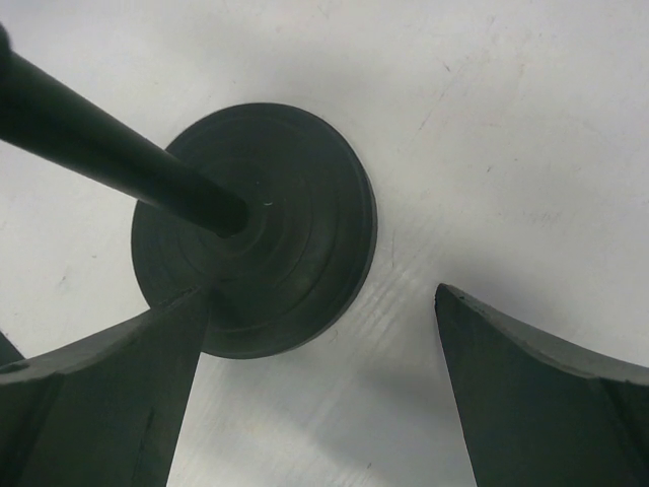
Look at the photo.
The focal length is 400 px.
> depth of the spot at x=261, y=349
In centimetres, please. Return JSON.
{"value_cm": 15.7}
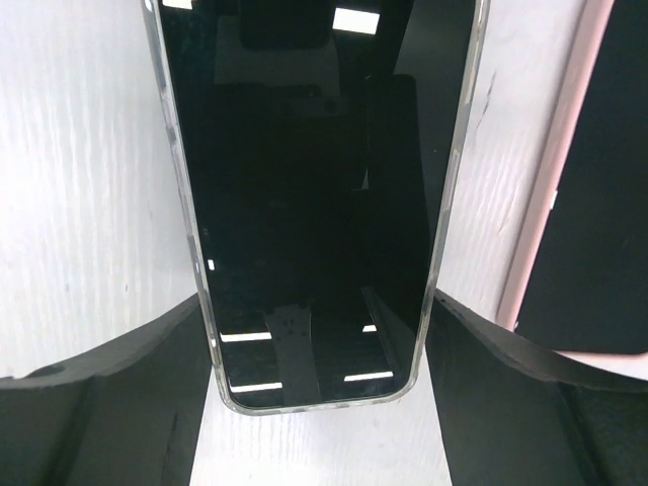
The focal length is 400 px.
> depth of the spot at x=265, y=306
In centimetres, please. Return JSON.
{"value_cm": 11.0}
